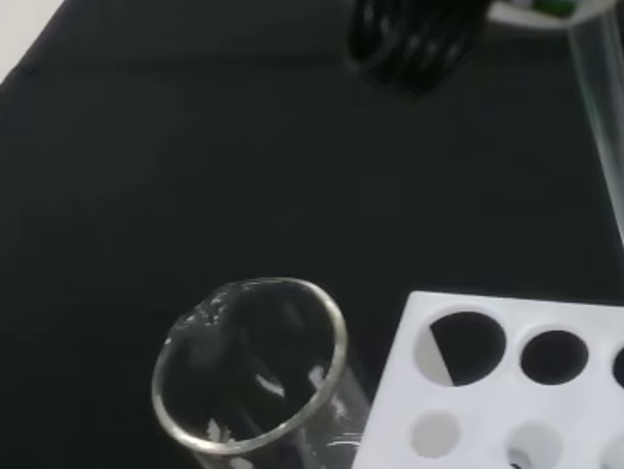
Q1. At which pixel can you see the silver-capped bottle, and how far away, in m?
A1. silver-capped bottle not visible

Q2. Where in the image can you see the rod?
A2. (623, 163)

